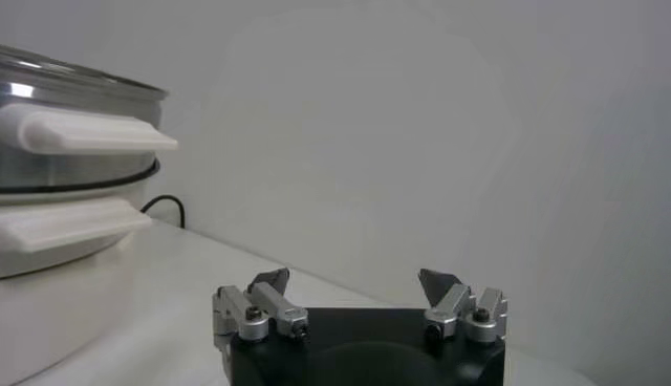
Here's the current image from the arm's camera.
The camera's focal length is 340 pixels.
How much more distant from the viewpoint is the spot at pixel (222, 130) than the spot at pixel (110, 276)? (in cm) 25.6 centimetres
how far away is the spot at pixel (472, 365) from the spot at pixel (281, 365)
(in cm) 7.1 centimetres
Give the depth of the spot at pixel (495, 120) relative to the camera. (in cm) 43.3 centimetres
From the spot at pixel (110, 276), how far is the spot at pixel (562, 153)? (in cm) 49.8 centimetres
